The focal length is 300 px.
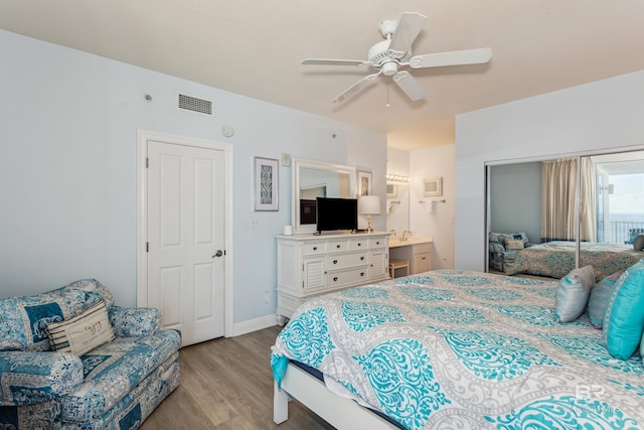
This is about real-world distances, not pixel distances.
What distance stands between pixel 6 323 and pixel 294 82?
2.80 metres

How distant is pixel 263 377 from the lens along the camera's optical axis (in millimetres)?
2480

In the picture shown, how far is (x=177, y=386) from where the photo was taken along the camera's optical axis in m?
2.34

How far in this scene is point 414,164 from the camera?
636 centimetres

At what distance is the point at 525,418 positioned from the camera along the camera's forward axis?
100 cm

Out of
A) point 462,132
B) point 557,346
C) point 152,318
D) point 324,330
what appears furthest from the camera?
point 462,132

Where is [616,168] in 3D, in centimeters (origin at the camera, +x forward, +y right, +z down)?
(308, 297, -47)

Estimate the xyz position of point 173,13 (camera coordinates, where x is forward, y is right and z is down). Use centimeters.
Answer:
(202, -99, -134)

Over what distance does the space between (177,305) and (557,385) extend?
3010 millimetres

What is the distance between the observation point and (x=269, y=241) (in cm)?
366

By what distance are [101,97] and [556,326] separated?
11.8ft

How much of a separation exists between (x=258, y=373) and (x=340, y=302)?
1.26m

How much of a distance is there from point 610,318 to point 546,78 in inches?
106

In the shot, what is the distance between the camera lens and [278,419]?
193 centimetres

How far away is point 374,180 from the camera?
4.84m

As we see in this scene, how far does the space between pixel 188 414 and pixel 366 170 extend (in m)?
3.70

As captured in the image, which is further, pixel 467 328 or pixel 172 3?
pixel 172 3

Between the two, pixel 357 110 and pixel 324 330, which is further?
pixel 357 110

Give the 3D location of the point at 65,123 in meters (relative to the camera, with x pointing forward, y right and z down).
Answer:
(2.45, -2.06, -0.74)

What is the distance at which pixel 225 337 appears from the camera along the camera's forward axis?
3295 mm

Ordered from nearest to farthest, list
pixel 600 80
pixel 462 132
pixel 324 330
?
1. pixel 324 330
2. pixel 600 80
3. pixel 462 132

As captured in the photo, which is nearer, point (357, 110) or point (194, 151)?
point (194, 151)

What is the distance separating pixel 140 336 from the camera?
86.3 inches
